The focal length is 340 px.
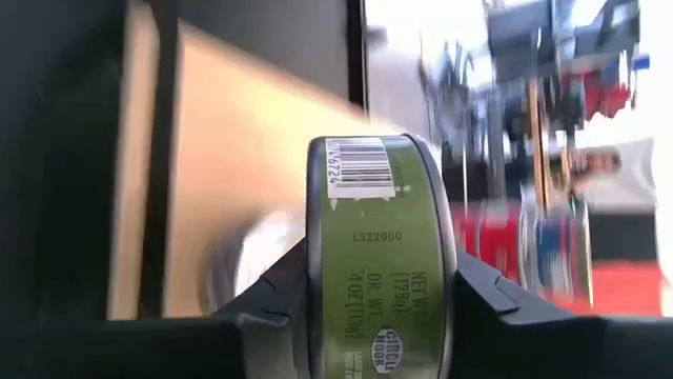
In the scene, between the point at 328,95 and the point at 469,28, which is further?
the point at 469,28

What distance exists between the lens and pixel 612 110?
9.942 feet

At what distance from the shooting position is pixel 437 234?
79 mm

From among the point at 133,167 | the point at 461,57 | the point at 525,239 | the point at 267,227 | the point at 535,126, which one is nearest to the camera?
the point at 133,167

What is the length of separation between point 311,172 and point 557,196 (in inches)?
136.51

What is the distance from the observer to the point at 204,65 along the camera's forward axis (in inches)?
7.81

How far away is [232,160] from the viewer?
212mm

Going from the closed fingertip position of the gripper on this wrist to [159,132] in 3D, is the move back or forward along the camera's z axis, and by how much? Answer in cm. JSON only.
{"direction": "forward", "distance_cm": 6.6}

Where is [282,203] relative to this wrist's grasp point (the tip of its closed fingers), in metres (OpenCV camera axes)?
(-0.054, -0.008, 0.136)

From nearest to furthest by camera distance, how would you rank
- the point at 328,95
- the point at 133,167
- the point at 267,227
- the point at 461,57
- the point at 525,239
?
1. the point at 133,167
2. the point at 267,227
3. the point at 525,239
4. the point at 328,95
5. the point at 461,57

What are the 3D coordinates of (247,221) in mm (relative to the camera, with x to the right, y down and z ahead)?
(-61, 21, 219)

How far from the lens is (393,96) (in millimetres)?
2475

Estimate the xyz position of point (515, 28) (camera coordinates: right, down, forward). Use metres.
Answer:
(1.719, -1.593, 3.354)

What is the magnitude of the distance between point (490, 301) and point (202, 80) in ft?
0.63

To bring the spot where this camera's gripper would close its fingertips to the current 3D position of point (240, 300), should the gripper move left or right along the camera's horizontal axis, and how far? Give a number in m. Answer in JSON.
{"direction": "left", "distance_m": 0.030}

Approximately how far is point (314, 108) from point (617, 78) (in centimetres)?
374.3

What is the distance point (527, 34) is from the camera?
3.29 metres

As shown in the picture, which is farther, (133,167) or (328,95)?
(328,95)

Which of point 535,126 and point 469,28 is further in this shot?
point 469,28

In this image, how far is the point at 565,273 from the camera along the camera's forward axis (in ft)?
0.97

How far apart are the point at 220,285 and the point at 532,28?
3.96 metres

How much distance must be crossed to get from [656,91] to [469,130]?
60.72 inches

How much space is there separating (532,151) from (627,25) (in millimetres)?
1340

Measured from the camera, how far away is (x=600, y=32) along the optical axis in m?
2.94

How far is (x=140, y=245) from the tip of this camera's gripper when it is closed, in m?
0.12

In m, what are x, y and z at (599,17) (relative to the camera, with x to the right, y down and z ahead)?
(2.242, -1.498, 2.938)

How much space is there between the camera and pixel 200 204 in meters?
0.19
